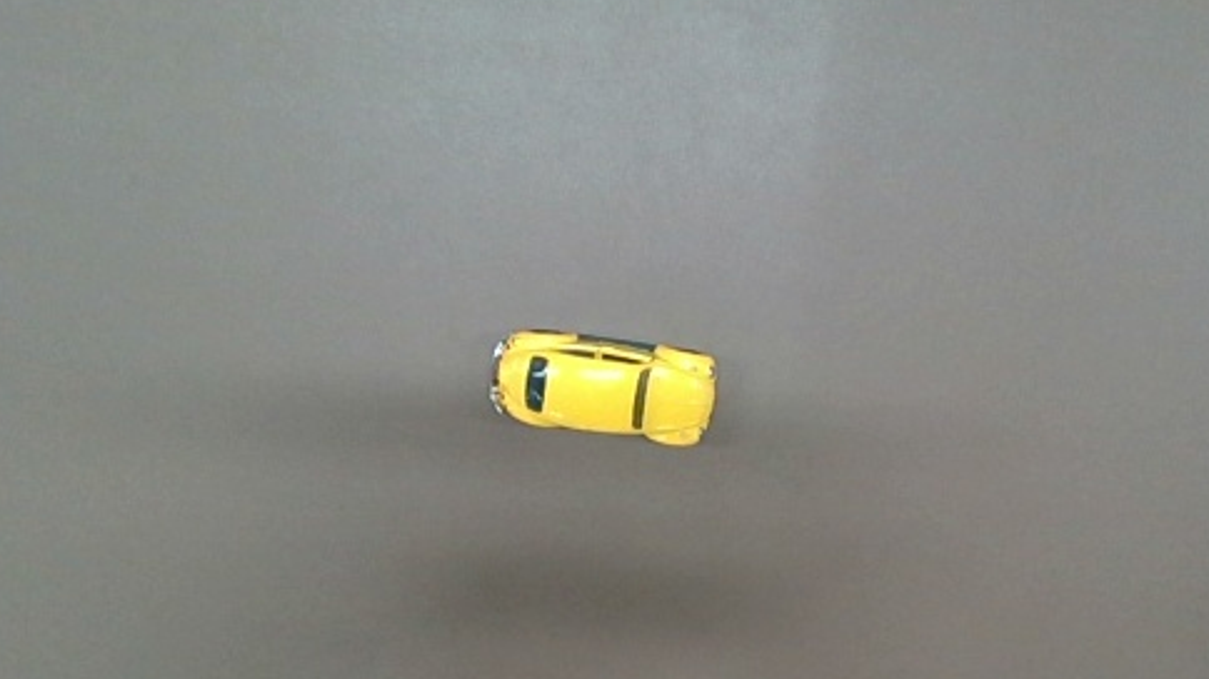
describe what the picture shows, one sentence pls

A top-down view of a small yellow toy car, with rounded fenders and dark windows, sitting alone on a plain grey surface with soft shadows.

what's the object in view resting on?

a plain grey surface

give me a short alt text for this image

Yellow toy car seen from above

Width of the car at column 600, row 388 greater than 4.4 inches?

No.

